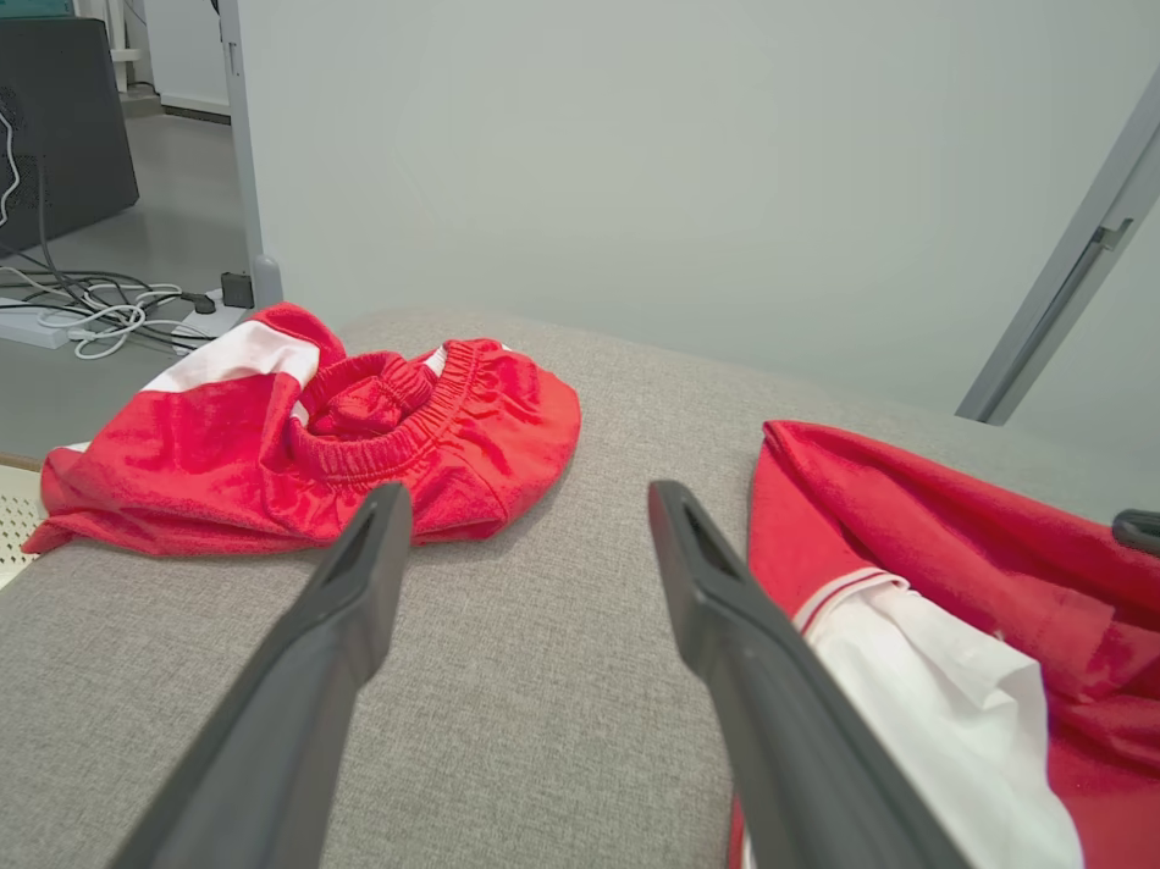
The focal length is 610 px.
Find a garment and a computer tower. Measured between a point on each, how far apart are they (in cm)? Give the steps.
Garment: at (242, 455), depth ≈ 27.1 cm
Computer tower: at (40, 55), depth ≈ 123.2 cm
Offset across the image ≈ 121.6 cm
Depth offset = 123.2 − 27.1 = 96.1 cm
Straight-line distance = √(offset across the image² + depth offset²) = √(121.6² + 96.1²) = 155.0 cm
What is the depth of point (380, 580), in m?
0.085
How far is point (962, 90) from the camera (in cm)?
55.4
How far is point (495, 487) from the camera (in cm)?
24.9
